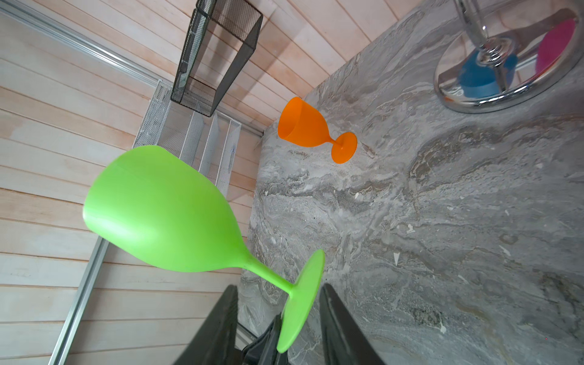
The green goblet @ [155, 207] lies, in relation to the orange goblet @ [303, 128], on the left side of it in the image.
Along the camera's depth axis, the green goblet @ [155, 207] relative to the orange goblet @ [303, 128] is closer.
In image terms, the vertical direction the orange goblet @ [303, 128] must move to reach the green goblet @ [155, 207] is down.
